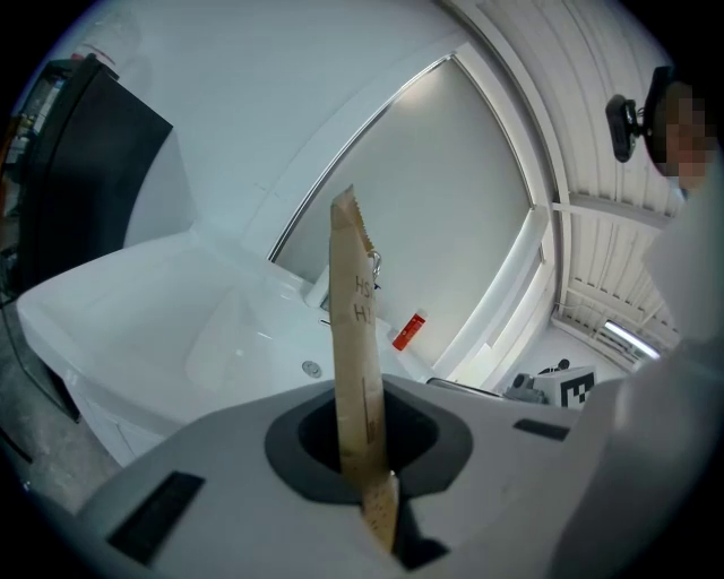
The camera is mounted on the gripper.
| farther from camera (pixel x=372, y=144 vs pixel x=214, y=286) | pixel x=372, y=144 |
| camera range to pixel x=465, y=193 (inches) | 35.4 |
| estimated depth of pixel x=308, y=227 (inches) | 25.8 |
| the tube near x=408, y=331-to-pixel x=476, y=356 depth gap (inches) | 53.3 |
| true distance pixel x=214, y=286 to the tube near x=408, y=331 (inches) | 28.6 |
